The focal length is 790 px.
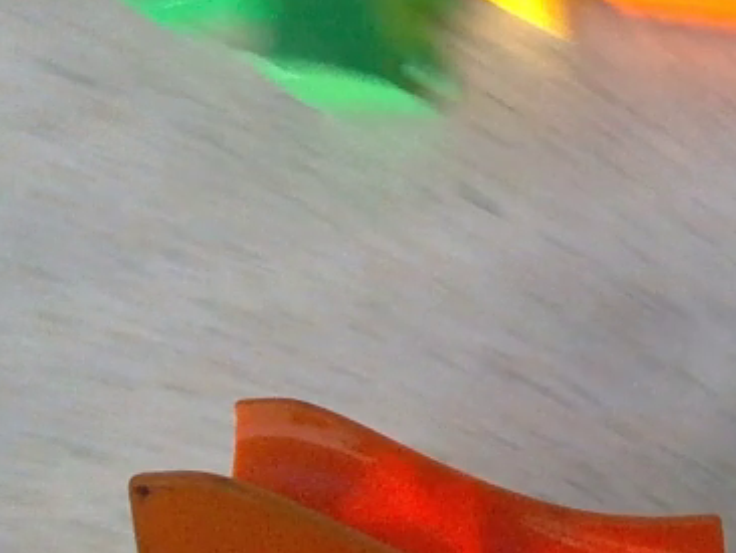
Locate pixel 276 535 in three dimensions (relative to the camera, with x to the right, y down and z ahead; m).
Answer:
(-0.010, 0.028, 0.085)

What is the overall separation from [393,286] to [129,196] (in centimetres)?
7.1

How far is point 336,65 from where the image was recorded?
157 millimetres

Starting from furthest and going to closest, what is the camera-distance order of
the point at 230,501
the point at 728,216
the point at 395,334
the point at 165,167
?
the point at 165,167, the point at 395,334, the point at 728,216, the point at 230,501

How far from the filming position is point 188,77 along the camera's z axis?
0.656 ft

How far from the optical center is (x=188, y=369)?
0.635 feet

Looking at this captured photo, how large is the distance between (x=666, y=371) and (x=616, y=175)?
0.043 m

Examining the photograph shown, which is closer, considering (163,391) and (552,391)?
(552,391)

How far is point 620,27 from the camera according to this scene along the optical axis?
168 millimetres

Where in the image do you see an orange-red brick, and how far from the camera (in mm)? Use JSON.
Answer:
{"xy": [483, 531], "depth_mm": 97}

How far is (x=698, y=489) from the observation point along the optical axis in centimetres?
15.5

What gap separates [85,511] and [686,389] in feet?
0.477

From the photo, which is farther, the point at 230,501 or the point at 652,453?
the point at 652,453

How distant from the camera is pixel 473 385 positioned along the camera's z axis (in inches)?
6.77

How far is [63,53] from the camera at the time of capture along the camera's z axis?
211mm

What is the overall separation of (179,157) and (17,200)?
1.83 inches

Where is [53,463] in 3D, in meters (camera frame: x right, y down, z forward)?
(-0.077, 0.047, 0.203)

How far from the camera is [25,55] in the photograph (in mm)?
215
